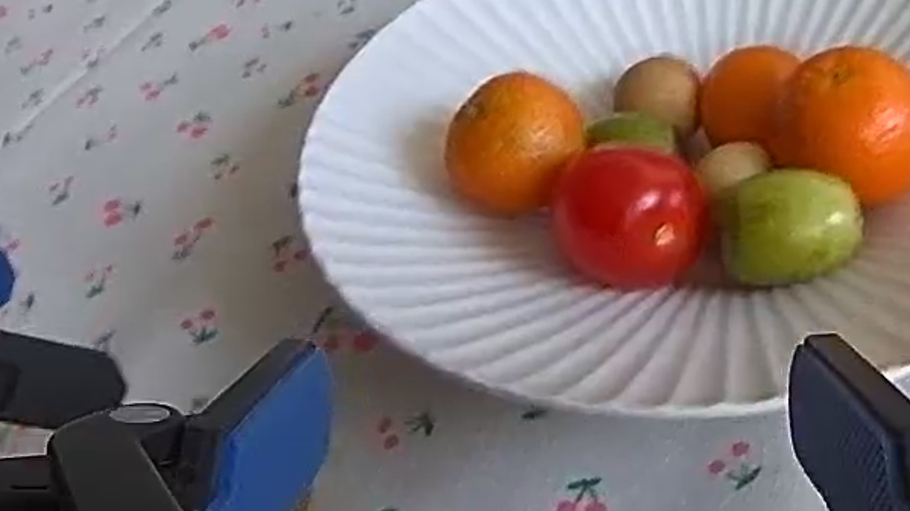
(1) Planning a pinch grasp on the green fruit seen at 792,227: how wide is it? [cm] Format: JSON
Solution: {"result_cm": 3.3}
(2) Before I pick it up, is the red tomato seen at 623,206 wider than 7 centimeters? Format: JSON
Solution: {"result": false}
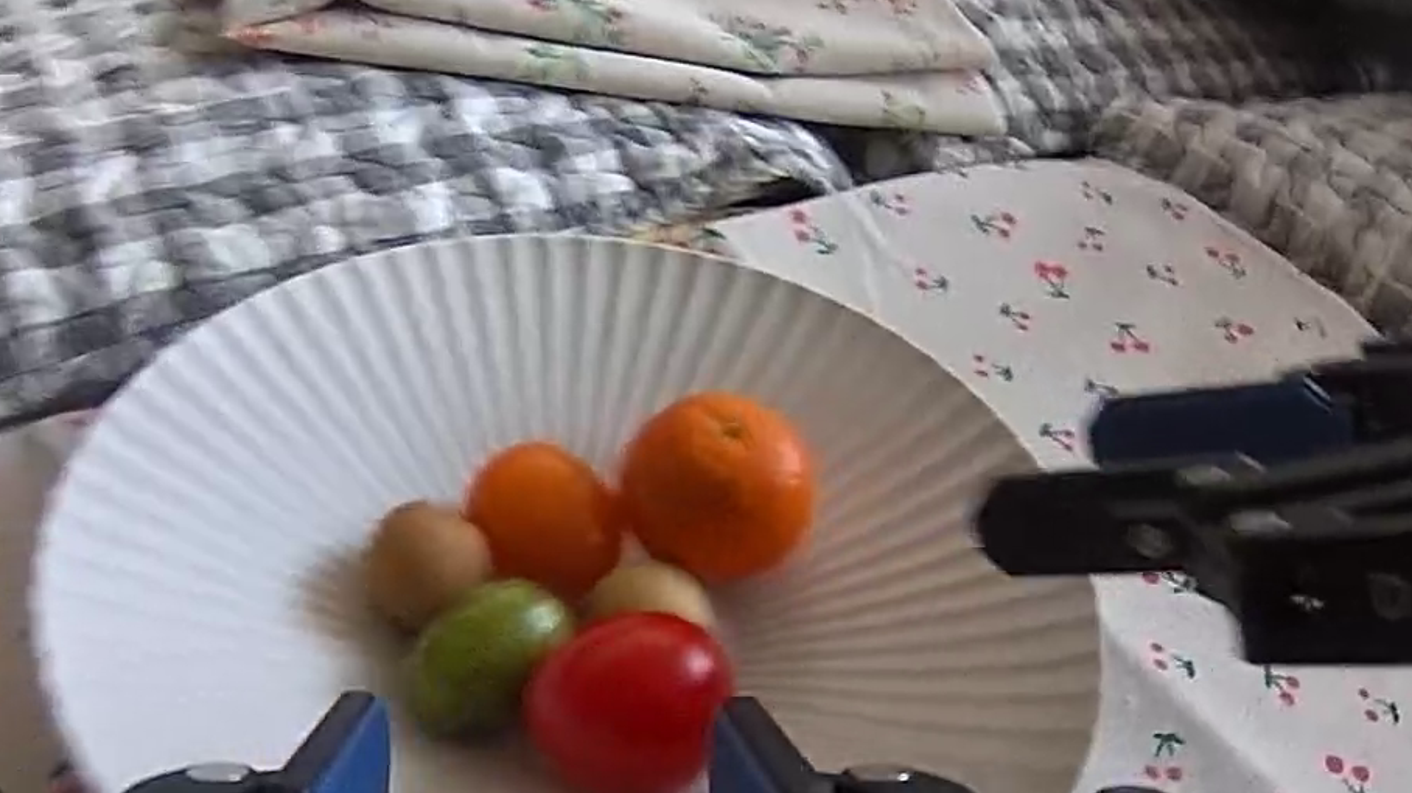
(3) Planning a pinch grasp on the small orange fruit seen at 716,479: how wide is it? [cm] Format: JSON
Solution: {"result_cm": 4.1}
